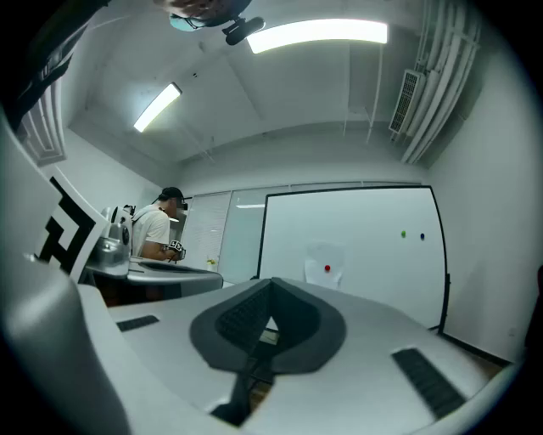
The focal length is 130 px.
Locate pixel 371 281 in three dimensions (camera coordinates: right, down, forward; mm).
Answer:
(508, 337, 512)

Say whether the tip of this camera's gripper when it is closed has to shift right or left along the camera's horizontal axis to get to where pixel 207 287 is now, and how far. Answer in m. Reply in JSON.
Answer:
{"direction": "left", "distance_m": 0.057}

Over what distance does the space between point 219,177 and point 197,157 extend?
1183 millimetres

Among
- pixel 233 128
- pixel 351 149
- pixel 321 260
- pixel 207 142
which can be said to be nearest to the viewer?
pixel 321 260

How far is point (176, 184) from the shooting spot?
3015 mm

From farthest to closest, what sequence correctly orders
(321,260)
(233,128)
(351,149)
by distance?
1. (233,128)
2. (351,149)
3. (321,260)

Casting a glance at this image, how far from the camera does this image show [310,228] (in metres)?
0.726

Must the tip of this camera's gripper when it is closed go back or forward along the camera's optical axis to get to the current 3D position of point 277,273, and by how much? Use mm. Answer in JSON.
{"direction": "forward", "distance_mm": 594}

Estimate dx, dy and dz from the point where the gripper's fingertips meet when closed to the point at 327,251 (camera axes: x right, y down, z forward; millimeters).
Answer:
(313, 144, 541)

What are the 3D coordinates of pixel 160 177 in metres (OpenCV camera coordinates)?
(-2.827, -0.959, 2.603)

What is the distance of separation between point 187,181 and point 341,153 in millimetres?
3474

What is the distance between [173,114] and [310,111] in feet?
7.766

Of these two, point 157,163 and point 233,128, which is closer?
point 233,128

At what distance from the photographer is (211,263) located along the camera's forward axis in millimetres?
1752

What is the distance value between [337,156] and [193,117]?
2.571 m

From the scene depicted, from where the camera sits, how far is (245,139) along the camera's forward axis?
2379 millimetres

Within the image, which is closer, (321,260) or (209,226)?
(321,260)

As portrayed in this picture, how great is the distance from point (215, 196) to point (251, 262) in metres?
1.459

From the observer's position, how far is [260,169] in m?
2.214

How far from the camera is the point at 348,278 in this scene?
563 mm

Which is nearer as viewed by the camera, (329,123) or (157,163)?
(329,123)

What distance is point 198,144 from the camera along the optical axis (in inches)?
88.60

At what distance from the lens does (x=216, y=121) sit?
186.7cm

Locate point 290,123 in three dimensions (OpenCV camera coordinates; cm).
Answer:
(32.6, -156.4, 189.6)

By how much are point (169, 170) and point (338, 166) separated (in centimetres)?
396.1

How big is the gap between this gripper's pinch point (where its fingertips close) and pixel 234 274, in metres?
1.868

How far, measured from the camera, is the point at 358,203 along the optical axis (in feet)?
2.201
